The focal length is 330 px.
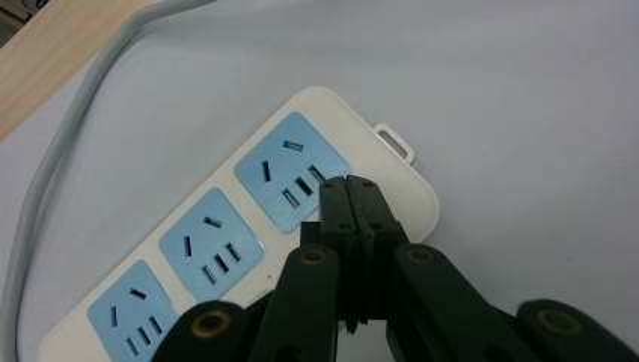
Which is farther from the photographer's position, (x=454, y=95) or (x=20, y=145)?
(x=20, y=145)

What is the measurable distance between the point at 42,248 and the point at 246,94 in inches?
5.67

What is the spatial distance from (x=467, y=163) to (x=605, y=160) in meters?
0.05

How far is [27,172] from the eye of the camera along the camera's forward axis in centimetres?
19.6

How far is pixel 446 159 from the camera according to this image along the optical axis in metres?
0.14

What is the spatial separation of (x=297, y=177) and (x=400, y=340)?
2.59 inches

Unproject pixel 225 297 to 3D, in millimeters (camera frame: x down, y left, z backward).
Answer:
(42, 34, -119)

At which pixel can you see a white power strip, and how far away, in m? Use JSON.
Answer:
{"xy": [228, 227], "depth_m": 0.122}

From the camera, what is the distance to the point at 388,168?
0.368ft

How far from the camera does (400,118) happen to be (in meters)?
0.14

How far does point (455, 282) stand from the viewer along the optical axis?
6.2cm

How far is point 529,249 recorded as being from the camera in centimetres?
12.3

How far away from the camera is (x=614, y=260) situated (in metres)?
0.12

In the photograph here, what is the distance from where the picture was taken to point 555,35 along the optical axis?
134mm

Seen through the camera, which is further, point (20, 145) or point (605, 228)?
point (20, 145)

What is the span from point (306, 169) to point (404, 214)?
0.124ft

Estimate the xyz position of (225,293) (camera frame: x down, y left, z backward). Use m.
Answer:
(0.041, 0.034, -0.119)
